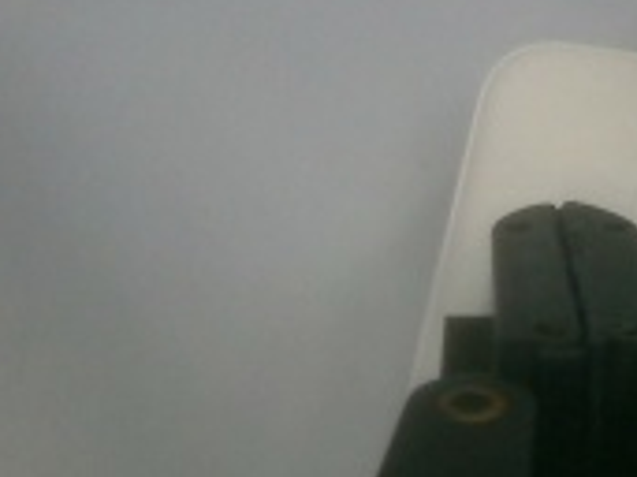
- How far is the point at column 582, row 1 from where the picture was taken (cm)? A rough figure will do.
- It's about 16 cm away.
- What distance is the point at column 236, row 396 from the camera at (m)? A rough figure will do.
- 0.15 m, roughly.
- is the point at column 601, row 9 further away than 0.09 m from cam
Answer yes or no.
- Yes
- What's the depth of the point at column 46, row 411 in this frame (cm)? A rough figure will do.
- About 16 cm.
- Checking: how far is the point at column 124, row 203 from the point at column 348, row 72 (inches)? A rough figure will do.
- Approximately 2 in.
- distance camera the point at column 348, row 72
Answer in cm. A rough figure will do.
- That's 17 cm.
